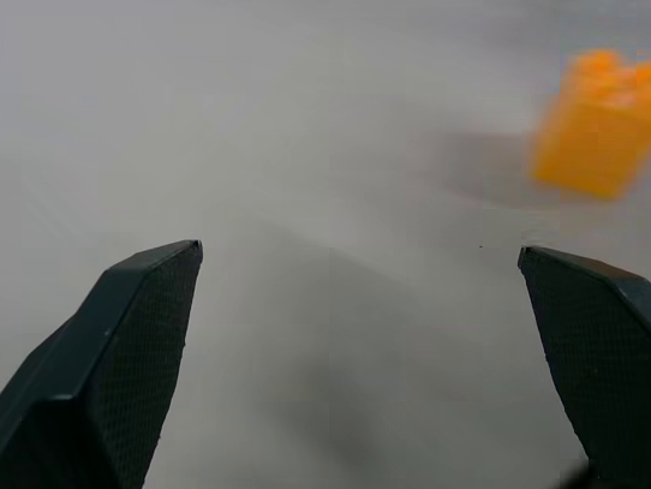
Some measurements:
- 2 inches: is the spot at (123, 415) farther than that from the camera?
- Yep
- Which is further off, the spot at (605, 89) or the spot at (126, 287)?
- The spot at (605, 89)
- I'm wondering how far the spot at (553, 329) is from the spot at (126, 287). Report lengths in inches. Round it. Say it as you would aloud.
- Three inches
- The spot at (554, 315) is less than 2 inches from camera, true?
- Nope
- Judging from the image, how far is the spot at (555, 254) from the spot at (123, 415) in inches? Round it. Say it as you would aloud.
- Three inches
